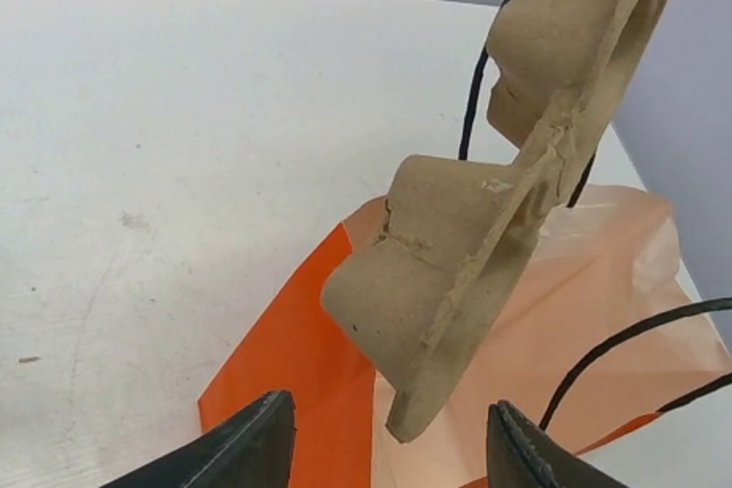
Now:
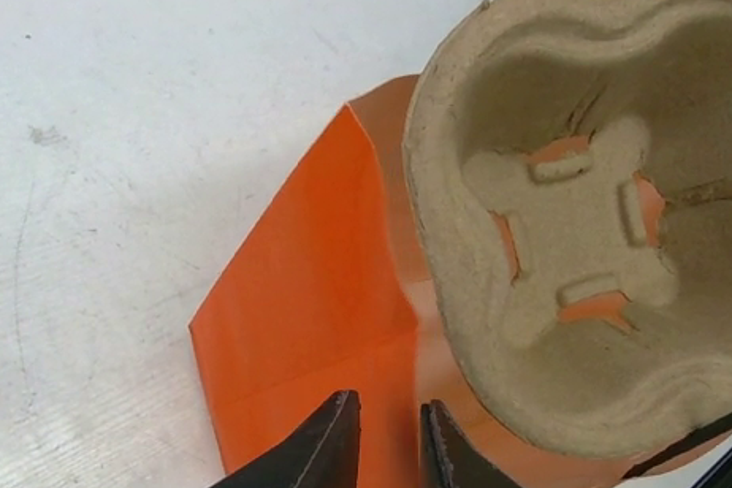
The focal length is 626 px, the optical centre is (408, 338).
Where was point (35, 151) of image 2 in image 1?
[122, 231]
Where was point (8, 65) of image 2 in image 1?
[118, 164]
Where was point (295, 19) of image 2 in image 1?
[346, 165]
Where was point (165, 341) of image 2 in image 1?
[189, 400]
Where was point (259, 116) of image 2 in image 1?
[302, 234]
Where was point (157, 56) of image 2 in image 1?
[232, 175]
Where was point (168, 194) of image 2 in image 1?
[218, 282]
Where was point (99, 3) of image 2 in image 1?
[197, 130]
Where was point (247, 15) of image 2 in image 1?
[309, 156]
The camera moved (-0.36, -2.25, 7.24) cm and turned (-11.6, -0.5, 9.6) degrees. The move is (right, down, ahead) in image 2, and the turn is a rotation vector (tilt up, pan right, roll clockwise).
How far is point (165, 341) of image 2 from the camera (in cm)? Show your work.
In image 1: (189, 400)
Lens distortion: small
Corrected for the turn = (189, 400) rotated by (11.6, 0.5, -9.6) degrees = (199, 308)
Disparity in x = 199 - 165 = 34 px
Pixels from centre = 199 - 408 = -209 px
Depth = (focal length * move right - pixels from centre * move ahead) / disparity = (626 * (-0.36) - (-209) * 7.24) / 34 = (-225.36 - (-1513.16)) / 34 = 1287.8 / 34 = 37.9 cm
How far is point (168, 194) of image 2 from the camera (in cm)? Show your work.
In image 1: (218, 282)
Lens distortion: small
Corrected for the turn = (218, 282) rotated by (11.6, 0.5, -9.6) degrees = (200, 185)
Disparity in x = 200 - 168 = 32 px
Pixels from centre = 200 - 408 = -208 px
Depth = (focal length * move right - pixels from centre * move ahead) / disparity = (626 * (-0.36) - (-208) * 7.24) / 32 = (-225.36 - (-1505.92)) / 32 = 1280.56 / 32 = 40.0 cm
